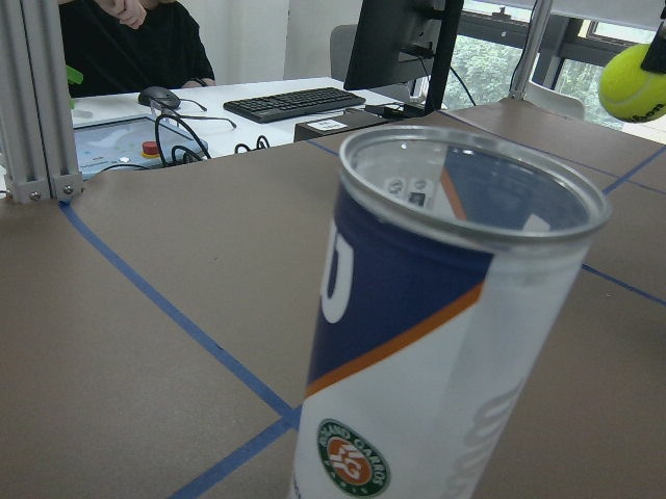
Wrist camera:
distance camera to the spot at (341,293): 15 cm
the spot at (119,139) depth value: 88 cm
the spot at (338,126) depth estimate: 102 cm
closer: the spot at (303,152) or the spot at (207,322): the spot at (207,322)
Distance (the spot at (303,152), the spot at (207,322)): 42 cm
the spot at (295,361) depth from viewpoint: 36 cm
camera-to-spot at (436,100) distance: 117 cm
